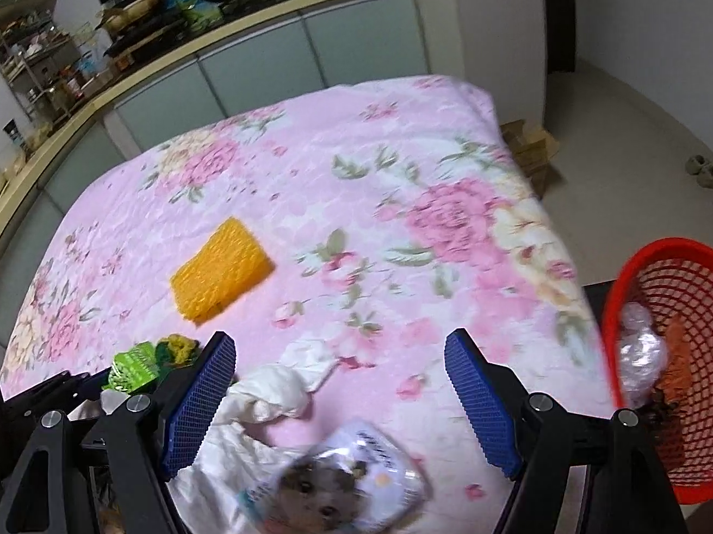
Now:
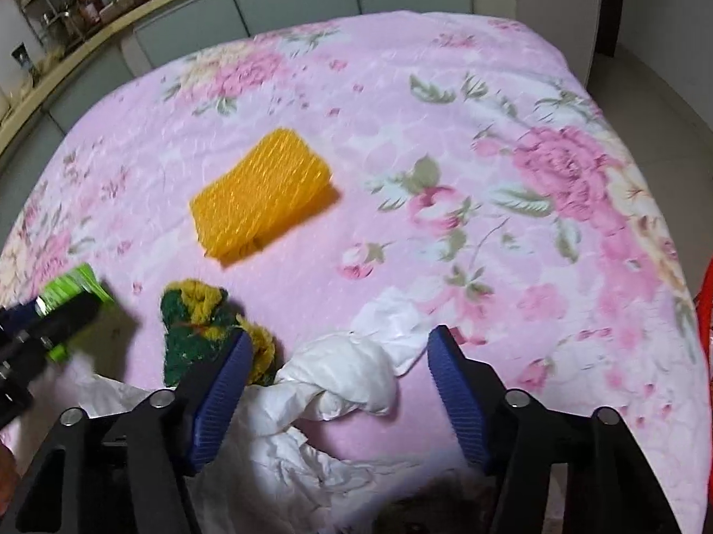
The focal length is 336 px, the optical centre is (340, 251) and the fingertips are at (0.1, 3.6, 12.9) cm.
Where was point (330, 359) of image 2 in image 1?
[258, 378]
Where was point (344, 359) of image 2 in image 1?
[267, 377]
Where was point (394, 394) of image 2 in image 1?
[305, 403]
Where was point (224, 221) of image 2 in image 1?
[194, 293]
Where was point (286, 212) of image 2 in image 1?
[235, 284]
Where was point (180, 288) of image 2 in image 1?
[167, 340]
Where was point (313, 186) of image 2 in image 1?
[250, 265]
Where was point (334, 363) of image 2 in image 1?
[261, 380]
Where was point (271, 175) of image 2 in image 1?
[224, 257]
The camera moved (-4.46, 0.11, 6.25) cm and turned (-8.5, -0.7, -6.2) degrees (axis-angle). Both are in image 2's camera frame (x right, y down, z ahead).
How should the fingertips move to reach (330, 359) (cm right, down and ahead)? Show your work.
Same point in image 1: (258, 378)
Lens distortion: too large to triangulate
Depth: about 11.4 cm
Right of the camera = (x - centre x) * depth / focal length = (330 - 340) * 11.4 / 336 = -0.3 cm
Down from the camera = (y - centre y) * depth / focal length = (359 - 251) * 11.4 / 336 = 3.7 cm
From the fingertips = (right, down, depth) - fingertips = (-0.3, 3.7, 11.4) - (0.1, 3.6, 12.9) = (-0.4, 0.1, -1.5) cm
Is that point where the fingertips would close? yes
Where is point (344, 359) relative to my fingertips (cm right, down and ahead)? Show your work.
Same point in image 1: (267, 377)
Lens distortion: too large to triangulate
Depth: about 11.3 cm
Right of the camera: about 0.2 cm
Down from the camera: about 3.8 cm
From the fingertips = (right, down, depth) - fingertips = (0.2, 3.8, 11.3) - (0.1, 3.6, 12.9) = (0.1, 0.2, -1.6) cm
Is that point where the fingertips would close? yes
